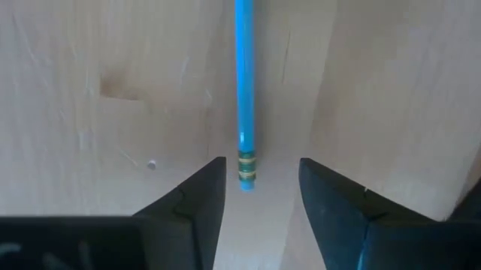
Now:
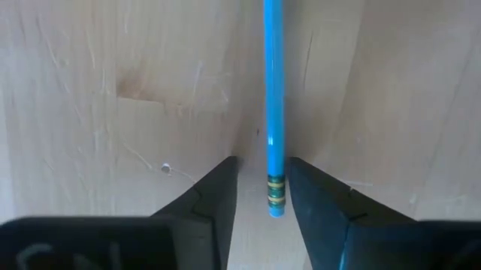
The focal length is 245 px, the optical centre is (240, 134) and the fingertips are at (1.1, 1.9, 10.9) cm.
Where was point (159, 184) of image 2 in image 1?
[145, 180]
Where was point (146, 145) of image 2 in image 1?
[131, 144]
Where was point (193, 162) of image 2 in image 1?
[178, 159]
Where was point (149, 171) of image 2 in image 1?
[135, 168]
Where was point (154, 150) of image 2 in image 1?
[139, 148]
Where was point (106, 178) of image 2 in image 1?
[91, 177]
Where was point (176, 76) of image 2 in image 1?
[160, 77]
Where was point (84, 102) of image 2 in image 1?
[67, 101]
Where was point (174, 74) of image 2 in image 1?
[158, 76]
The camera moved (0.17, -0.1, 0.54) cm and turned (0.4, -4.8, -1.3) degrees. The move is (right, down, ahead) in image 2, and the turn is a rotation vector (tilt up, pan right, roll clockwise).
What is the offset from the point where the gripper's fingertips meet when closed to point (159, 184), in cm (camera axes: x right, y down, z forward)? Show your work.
Same point in image 1: (145, 180)
Lens distortion: small
Without the rotation = (145, 180) rotated by (-0.4, 4.8, 1.3) degrees = (167, 179)
Shift in x = 167 − 159 = 8 px, too small to triangulate
Depth ≈ 10.4 cm
Right of the camera = (x − centre x) × depth ÷ focal length = (159 − 240) × 10.4 ÷ 245 = -3.4 cm
Down from the camera = (y − centre y) × depth ÷ focal length = (184 − 134) × 10.4 ÷ 245 = 2.1 cm
Offset = (right, down, depth) − fingertips = (-3.4, 2.1, 10.4) − (1.1, 1.9, 10.9) = (-4.5, 0.2, -0.5) cm
If I closed now, would that point be between the fingertips? maybe
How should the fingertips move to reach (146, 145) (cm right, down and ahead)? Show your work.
Same point in image 1: (131, 144)
Lens distortion: small
Without the rotation = (131, 144) rotated by (-0.4, 4.8, 1.3) degrees = (155, 143)
Shift in x = 155 − 146 = 9 px, too small to triangulate
Depth ≈ 9.9 cm
Right of the camera = (x − centre x) × depth ÷ focal length = (146 − 240) × 9.9 ÷ 245 = -3.8 cm
Down from the camera = (y − centre y) × depth ÷ focal length = (145 − 134) × 9.9 ÷ 245 = 0.4 cm
Offset = (right, down, depth) − fingertips = (-3.8, 0.4, 9.9) − (1.1, 1.9, 10.9) = (-4.9, -1.5, -1.0) cm
If I closed now, would that point be between the fingertips? maybe
